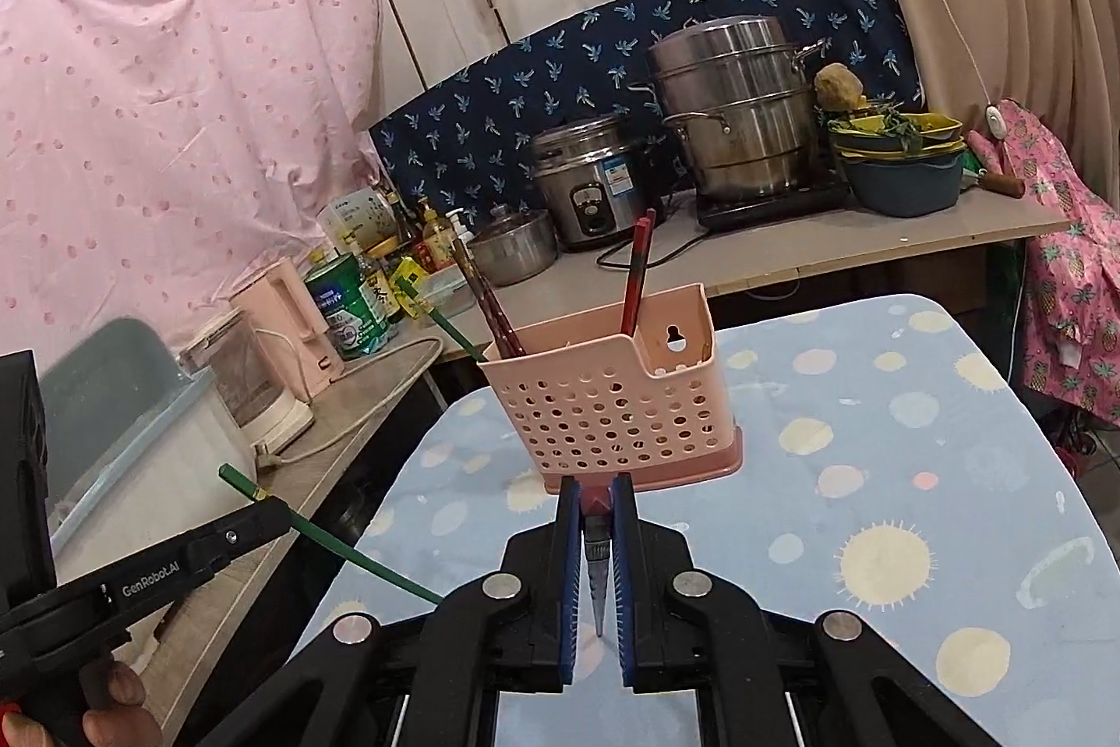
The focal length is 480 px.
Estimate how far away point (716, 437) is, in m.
0.37
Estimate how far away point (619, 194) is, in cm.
90.7
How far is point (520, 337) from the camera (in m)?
0.43
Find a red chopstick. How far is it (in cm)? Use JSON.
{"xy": [644, 227], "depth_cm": 30.1}
